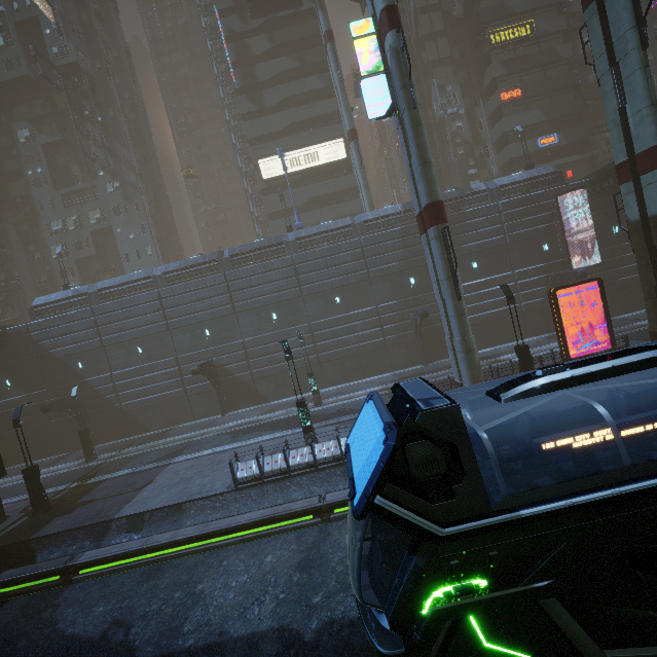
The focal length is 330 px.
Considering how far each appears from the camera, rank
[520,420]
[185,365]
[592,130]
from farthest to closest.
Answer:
1. [592,130]
2. [185,365]
3. [520,420]

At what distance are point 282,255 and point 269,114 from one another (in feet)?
75.6

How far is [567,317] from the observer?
2845cm

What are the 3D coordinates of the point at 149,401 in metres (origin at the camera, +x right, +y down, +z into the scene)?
(-15.75, 6.41, 28.90)

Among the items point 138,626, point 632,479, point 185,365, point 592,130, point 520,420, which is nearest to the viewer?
point 632,479

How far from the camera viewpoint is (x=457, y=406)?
470 centimetres

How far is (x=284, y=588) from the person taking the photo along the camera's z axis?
9643mm

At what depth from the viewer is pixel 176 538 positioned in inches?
484

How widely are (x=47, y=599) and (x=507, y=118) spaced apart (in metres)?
51.2

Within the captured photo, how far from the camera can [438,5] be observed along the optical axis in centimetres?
3756

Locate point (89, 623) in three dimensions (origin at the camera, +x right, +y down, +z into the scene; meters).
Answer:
(-7.38, 9.12, 10.17)

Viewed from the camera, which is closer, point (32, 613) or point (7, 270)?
point (32, 613)

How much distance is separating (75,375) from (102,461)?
9.67 meters

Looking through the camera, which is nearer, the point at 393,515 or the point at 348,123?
the point at 393,515

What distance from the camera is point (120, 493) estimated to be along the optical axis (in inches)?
669

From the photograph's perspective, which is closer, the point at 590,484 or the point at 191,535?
the point at 590,484

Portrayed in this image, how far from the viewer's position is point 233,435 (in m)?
22.0

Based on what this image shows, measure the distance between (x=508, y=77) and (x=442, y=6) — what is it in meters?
12.3

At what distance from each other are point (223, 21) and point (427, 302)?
134 feet

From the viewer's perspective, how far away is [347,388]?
2709cm

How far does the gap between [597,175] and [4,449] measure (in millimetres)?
57291

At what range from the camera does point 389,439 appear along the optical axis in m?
4.46

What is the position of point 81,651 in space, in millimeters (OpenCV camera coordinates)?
(-6933, 9060, 9233)
